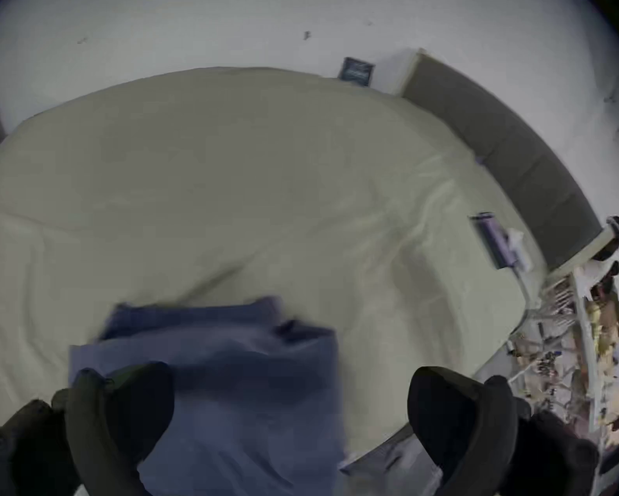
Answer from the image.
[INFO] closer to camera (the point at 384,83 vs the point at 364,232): the point at 364,232
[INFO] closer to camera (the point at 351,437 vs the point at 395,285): the point at 351,437
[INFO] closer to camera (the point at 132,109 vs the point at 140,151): the point at 140,151
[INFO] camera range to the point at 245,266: 22.8 cm
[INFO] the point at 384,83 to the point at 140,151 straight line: 126.8 cm
